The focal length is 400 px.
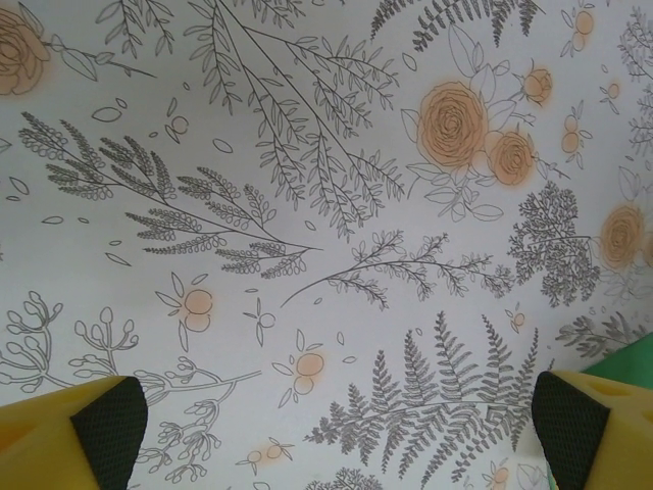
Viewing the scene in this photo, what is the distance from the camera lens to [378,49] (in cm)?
16.8

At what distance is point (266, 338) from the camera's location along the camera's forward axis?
17.0 cm

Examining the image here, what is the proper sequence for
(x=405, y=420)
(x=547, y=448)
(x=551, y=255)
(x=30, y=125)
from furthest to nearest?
1. (x=551, y=255)
2. (x=405, y=420)
3. (x=30, y=125)
4. (x=547, y=448)

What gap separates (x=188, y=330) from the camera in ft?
0.517

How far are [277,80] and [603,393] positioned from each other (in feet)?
0.467

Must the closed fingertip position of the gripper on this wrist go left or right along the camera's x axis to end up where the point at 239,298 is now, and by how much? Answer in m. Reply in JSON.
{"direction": "left", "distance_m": 0.039}

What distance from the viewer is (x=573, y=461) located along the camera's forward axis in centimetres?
7.9

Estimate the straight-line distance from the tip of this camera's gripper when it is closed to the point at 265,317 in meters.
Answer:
0.081

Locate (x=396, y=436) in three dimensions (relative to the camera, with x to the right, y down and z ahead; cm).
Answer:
(3.5, 9.9, 20.6)

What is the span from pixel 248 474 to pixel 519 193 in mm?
192

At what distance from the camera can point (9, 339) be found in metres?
0.135

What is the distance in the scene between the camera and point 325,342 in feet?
0.595

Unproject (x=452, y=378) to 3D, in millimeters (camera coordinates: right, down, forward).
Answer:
(66, 71, 213)

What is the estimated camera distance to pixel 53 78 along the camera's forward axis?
128 mm

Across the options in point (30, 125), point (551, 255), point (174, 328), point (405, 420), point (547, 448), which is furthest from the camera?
point (551, 255)

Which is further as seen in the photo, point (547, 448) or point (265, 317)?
point (265, 317)

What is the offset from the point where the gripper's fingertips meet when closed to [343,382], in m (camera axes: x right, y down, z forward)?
(0.004, 0.030, 0.095)

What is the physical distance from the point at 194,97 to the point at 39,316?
9.5 cm

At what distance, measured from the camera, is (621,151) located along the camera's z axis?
23.5 centimetres

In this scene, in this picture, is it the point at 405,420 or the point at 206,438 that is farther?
the point at 405,420

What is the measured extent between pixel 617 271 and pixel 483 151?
13.6cm

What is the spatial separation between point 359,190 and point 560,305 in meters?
0.152

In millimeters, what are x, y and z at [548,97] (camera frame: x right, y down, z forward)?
(115, -78, 207)

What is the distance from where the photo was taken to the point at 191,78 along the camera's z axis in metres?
0.143

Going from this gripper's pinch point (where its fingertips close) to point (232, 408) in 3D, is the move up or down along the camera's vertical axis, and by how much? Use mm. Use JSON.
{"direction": "down", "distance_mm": 36}

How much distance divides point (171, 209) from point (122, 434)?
8.4cm
